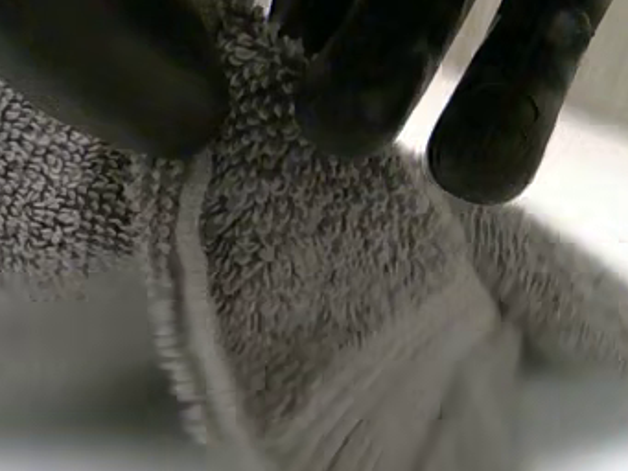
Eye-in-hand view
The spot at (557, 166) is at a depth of 55.3 cm.
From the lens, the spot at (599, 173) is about 55.4 cm away.
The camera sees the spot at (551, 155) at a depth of 56.8 cm.
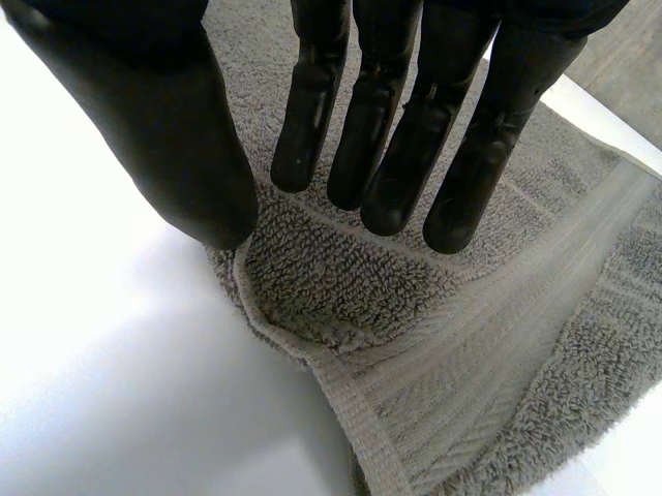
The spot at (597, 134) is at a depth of 49.3 cm.
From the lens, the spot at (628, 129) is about 54.4 cm away.
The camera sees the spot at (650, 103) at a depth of 53.5 cm.
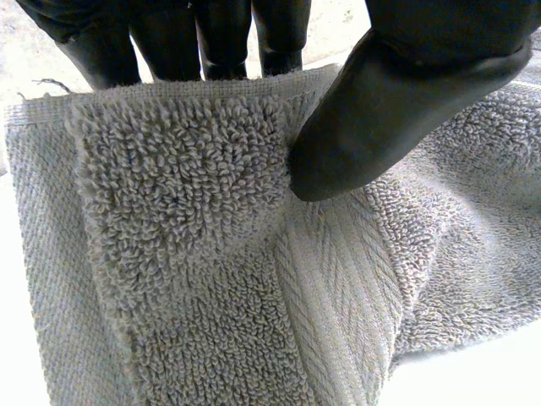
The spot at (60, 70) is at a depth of 56.7 cm.
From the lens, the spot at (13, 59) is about 53.8 cm away.
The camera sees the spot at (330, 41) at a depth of 73.5 cm.
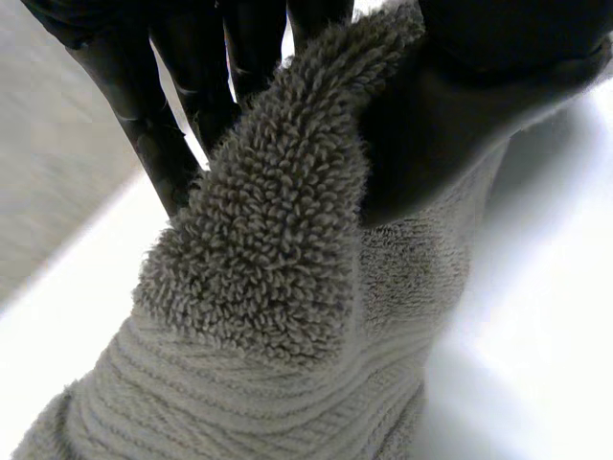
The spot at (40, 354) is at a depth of 47.1 cm.
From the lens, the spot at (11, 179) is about 56.1 cm away.
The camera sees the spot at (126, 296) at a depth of 46.6 cm.
